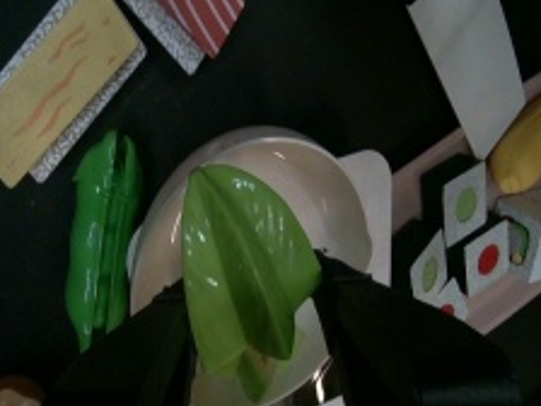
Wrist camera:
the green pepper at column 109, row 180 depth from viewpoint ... 18 centimetres.
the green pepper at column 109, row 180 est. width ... 3 centimetres.
